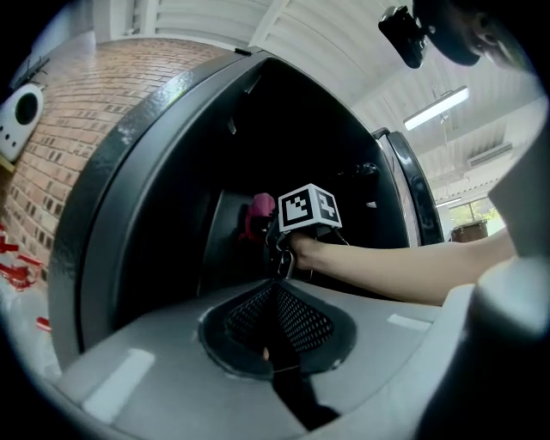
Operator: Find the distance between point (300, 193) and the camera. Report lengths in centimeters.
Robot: Approx. 20.2 centimeters
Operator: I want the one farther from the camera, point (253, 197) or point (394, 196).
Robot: Point (253, 197)
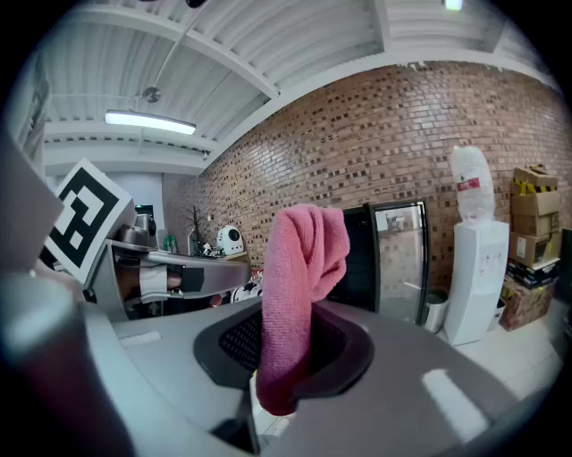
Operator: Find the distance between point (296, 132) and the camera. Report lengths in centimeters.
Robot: Approx. 125.0 centimeters
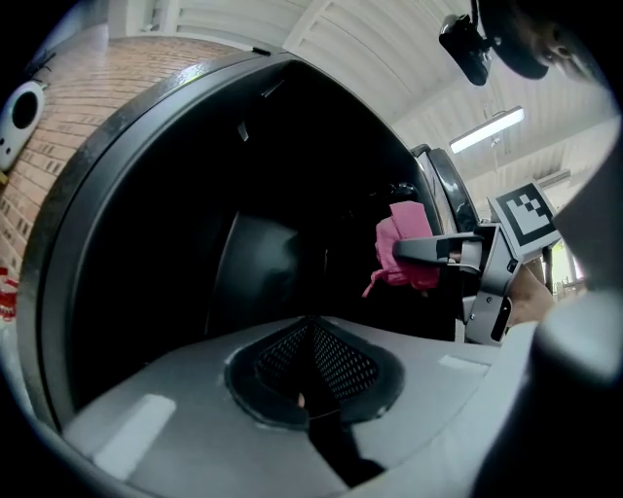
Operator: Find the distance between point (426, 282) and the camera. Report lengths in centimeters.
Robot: Approx. 14.7 centimeters
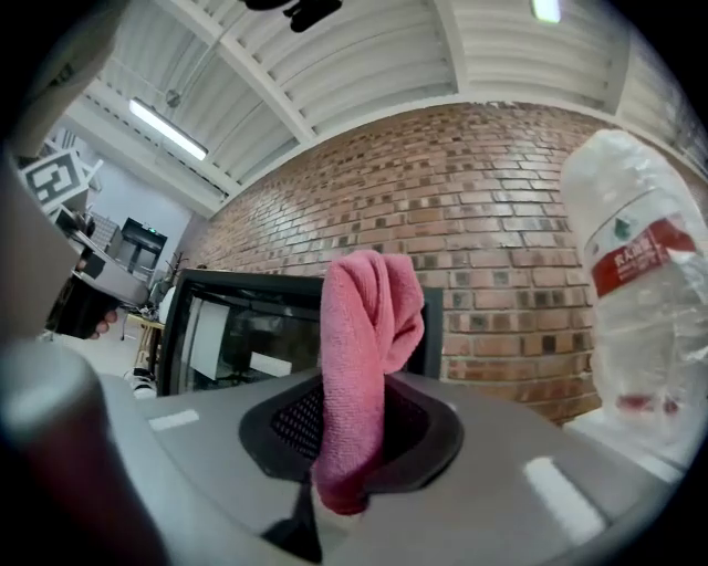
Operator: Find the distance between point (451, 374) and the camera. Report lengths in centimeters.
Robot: Approx. 34.9 centimeters
